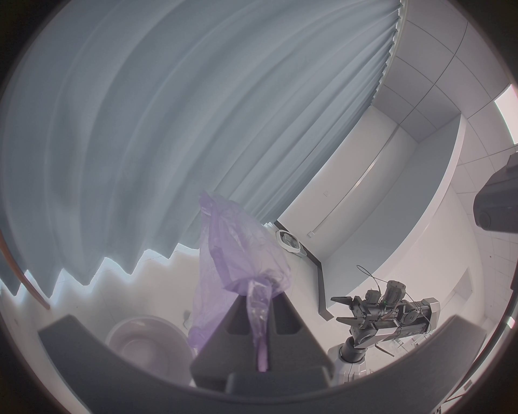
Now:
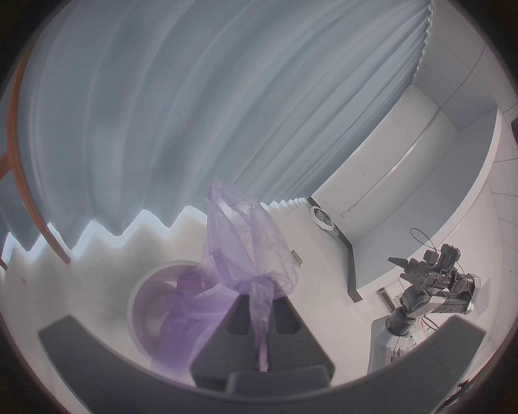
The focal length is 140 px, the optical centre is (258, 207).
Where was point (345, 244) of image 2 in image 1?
[314, 263]
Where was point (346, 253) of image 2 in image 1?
[316, 272]
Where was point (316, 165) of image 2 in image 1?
[276, 195]
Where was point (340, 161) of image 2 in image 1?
[302, 185]
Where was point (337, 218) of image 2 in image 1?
[304, 239]
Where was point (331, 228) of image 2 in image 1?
[298, 250]
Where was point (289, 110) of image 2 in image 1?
[233, 161]
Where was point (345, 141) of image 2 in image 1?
[303, 169]
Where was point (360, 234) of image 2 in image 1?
[328, 251]
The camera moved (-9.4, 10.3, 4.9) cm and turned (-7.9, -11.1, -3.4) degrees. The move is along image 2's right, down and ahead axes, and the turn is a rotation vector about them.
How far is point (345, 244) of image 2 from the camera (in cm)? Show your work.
Match in image 1: (314, 263)
Lens distortion: too large to triangulate
Depth by eye ≈ 193.6 cm
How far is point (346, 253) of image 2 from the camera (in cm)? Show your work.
Match in image 1: (316, 272)
Lens distortion: too large to triangulate
Depth by eye ≈ 172.6 cm
